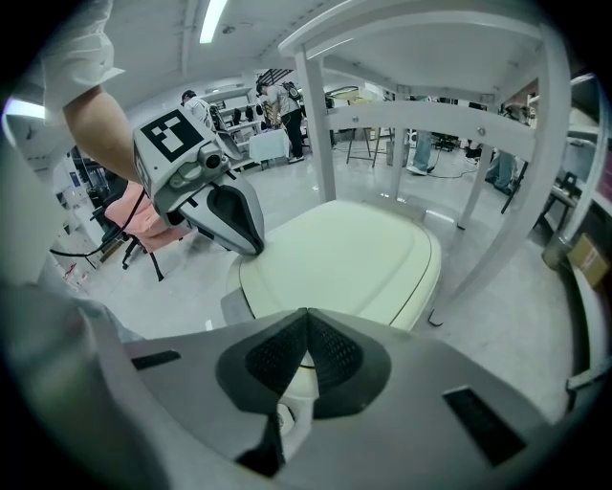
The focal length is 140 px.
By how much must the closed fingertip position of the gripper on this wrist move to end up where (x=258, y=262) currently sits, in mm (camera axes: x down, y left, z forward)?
(-23, 57, 72)

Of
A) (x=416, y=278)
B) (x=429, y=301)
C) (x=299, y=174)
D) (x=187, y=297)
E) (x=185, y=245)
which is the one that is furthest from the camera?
(x=299, y=174)

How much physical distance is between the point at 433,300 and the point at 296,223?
612 mm

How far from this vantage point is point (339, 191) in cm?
130.5

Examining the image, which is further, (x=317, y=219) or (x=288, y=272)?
(x=317, y=219)

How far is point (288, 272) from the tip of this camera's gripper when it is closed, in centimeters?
6.0

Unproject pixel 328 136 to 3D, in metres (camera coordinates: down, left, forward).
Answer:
(-0.300, -0.057, 0.367)

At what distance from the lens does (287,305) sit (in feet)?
0.443

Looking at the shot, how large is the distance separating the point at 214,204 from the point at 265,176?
7.668ft

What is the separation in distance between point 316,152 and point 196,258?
1.036m

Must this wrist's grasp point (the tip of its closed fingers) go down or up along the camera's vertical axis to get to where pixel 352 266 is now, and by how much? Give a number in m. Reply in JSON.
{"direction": "up", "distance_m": 0.024}

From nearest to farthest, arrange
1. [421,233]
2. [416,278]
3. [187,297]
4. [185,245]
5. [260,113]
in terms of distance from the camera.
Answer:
[416,278]
[421,233]
[187,297]
[185,245]
[260,113]

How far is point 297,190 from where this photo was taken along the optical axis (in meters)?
1.488

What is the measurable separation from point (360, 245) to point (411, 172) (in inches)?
76.98

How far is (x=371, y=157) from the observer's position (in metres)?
2.171

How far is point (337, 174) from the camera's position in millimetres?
1694

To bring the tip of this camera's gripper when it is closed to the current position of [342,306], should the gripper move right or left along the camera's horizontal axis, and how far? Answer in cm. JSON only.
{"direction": "right", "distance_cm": 3.8}

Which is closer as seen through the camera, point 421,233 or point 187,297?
point 421,233

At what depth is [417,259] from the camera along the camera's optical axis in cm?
14.1

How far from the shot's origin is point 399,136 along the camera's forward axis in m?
0.714

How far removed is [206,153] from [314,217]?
0.163 meters

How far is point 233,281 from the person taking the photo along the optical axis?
6.45 inches

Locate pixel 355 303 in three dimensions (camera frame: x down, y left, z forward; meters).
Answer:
(0.059, -0.043, 0.123)

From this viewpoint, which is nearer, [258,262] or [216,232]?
[216,232]

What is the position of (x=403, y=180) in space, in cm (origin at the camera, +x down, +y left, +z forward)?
(-62.0, -99.1, 130.2)

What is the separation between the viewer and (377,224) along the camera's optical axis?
0.181 metres

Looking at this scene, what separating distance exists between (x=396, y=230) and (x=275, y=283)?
0.160 metres
